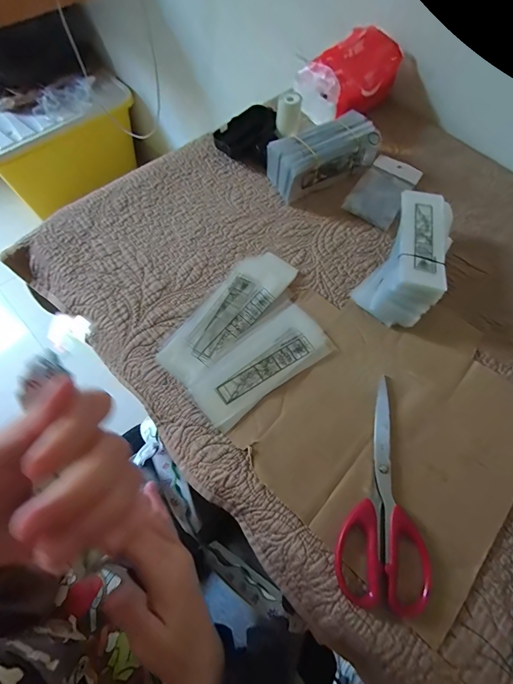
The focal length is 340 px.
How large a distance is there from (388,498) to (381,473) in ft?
0.070

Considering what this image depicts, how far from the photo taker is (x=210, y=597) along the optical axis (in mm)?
399

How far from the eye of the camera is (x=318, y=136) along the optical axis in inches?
17.86

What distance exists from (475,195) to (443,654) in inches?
21.37

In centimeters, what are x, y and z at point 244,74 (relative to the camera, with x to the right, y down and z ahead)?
(-2.7, -62.2, 78.2)

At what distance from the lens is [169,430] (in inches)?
13.89

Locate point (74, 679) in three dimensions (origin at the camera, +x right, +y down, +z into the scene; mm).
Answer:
(-144, 266, 265)

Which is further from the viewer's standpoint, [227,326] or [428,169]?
[428,169]

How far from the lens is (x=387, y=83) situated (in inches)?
20.62

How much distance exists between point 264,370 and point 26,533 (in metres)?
0.251

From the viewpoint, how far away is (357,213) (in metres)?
0.462

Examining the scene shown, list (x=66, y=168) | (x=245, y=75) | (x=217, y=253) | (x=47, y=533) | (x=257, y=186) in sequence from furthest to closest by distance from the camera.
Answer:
(x=66, y=168)
(x=245, y=75)
(x=257, y=186)
(x=217, y=253)
(x=47, y=533)

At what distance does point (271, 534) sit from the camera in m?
0.308

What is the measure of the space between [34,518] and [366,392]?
0.302 metres

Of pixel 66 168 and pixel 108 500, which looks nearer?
pixel 108 500

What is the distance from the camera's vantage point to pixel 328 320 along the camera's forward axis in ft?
1.283

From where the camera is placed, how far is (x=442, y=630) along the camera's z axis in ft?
0.893

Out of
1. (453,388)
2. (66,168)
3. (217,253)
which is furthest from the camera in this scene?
(66,168)

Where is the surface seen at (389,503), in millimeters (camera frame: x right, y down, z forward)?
(121, 147, 306)

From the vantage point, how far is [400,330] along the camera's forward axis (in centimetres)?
39.0

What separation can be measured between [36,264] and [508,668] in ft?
1.985

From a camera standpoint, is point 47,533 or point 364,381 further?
point 364,381

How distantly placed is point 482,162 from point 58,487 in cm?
66.4
